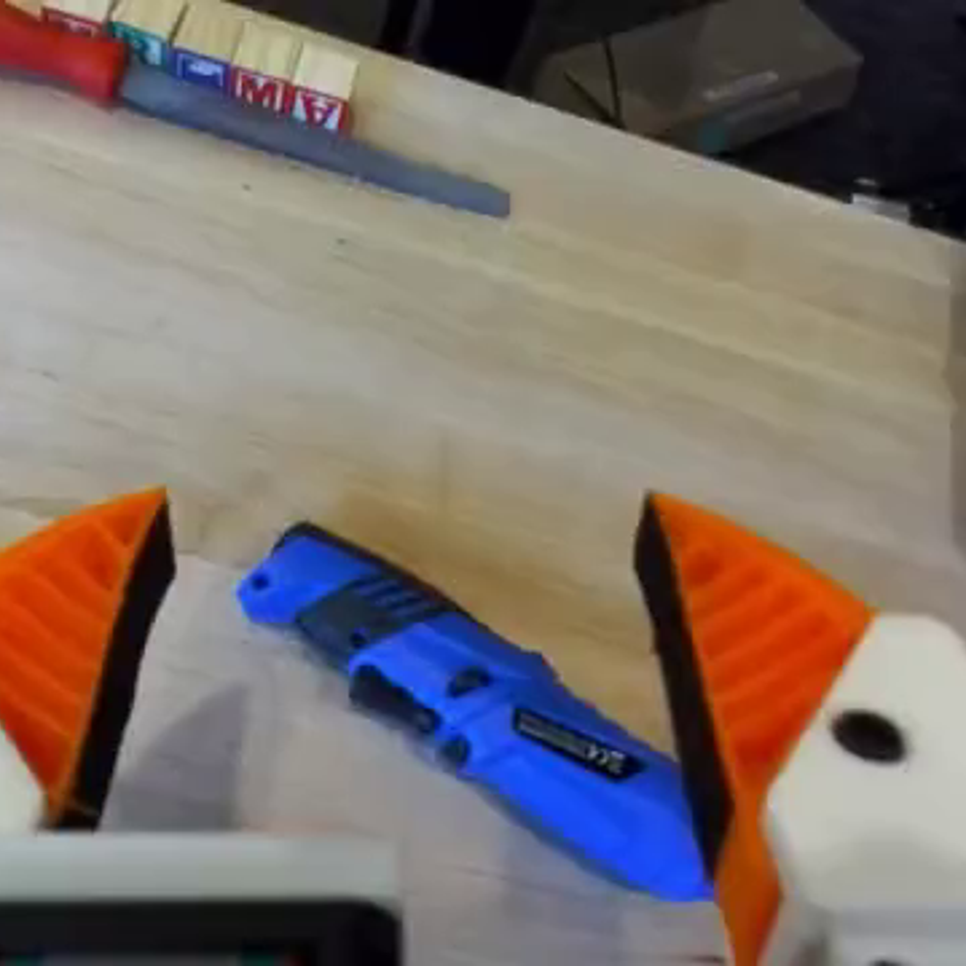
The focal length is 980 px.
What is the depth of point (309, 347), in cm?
45.6
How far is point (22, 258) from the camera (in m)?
0.441
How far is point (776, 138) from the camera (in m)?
2.020
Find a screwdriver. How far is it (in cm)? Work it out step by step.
Position in the image: (481, 704)
Edges: (454, 770), (535, 656)
Apparent span = sqrt((535 - 454)^2 + (770 - 656)^2) = 140 px
Actual span: about 5.2 cm
Distance from the camera = focal length * actual span / apparent span = 980 * 5.2 / 140 = 36.4 cm
